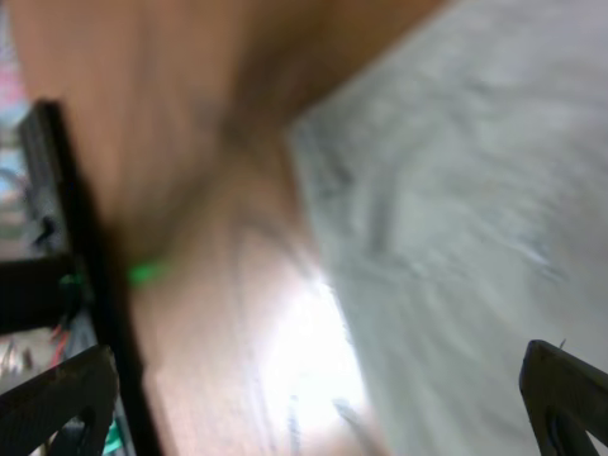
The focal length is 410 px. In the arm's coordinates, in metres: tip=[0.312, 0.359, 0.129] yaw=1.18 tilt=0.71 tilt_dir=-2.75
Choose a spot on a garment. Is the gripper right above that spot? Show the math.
Garment: pixel (509, 158)
Going straight down, the gripper lands at: (454, 306)
Gap right in the picture ≈ 0.027 m
Gap up in the picture ≈ 0.074 m
Picture right, in the arm's axes = (cos(yaw), sin(yaw)) = (cos(1.18), sin(1.18)) = (0.381, 0.925)
Picture up, in the arm's axes = (-sin(yaw), cos(yaw)) = (-0.925, 0.381)
Move = gap right × picture right + gap up × picture up = 0.027 × (0.381, 0.925) + 0.074 × (-0.925, 0.381) = (-0.058, 0.053) m
New position = tip + move = (0.312, 0.359) + (-0.058, 0.053) = (0.254, 0.412) m
Distance to move = √((-0.058)² + 0.053²) = 0.079 m
Lined up (within 0.02 m)? 0.079 ≥ 0.02, so no
